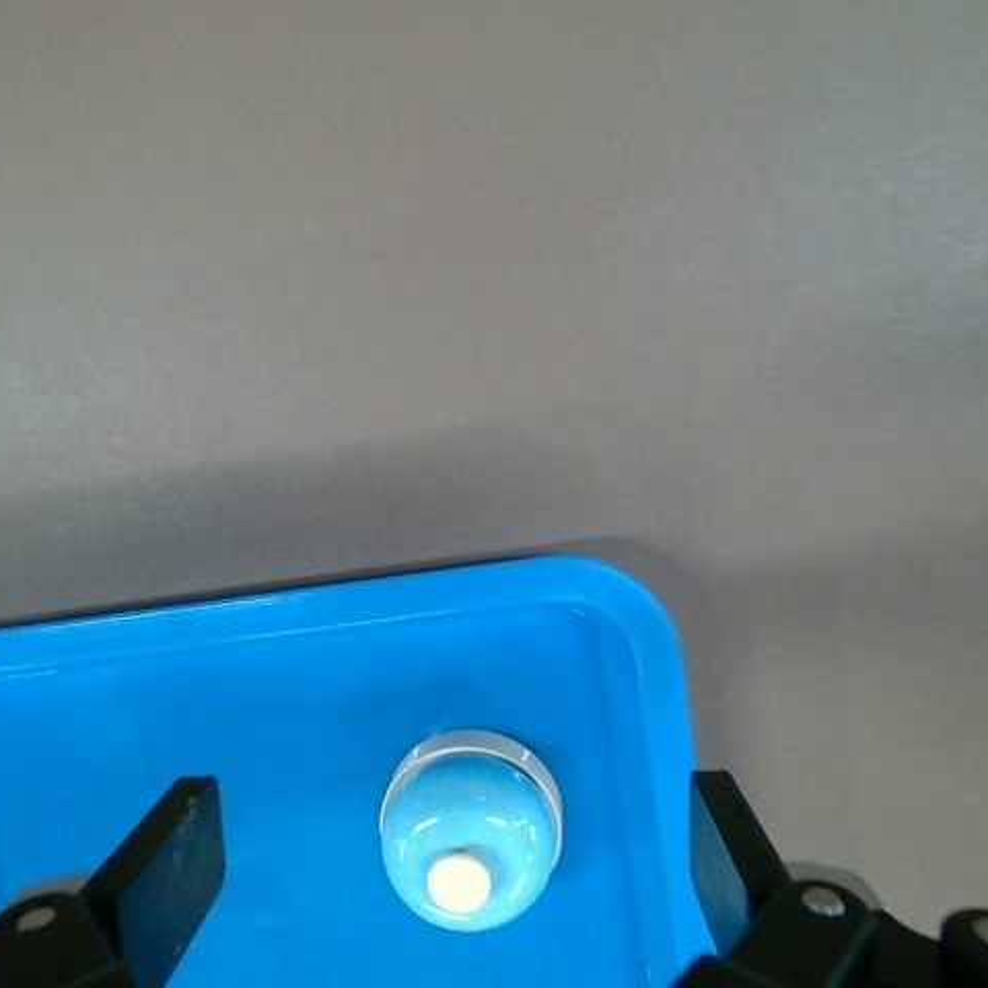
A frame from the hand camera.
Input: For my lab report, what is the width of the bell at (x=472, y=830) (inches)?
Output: 2.4
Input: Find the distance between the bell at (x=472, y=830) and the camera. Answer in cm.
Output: 25.1
